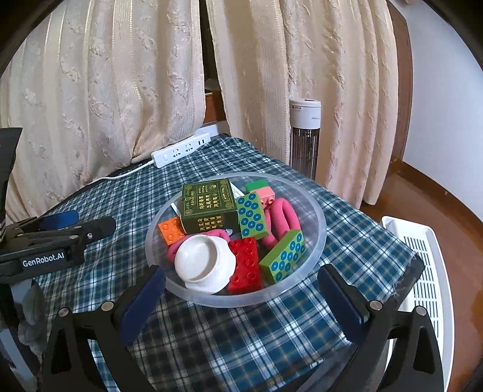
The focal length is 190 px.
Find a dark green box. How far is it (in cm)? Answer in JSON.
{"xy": [208, 208], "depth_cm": 21.1}
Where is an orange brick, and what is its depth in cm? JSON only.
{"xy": [172, 231], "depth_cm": 22.6}
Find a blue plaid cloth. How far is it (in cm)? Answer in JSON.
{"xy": [211, 338], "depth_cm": 14.4}
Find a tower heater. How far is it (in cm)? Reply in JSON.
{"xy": [305, 136], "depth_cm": 58.7}
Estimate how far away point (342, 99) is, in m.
0.602
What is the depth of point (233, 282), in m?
0.164
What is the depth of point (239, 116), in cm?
58.7
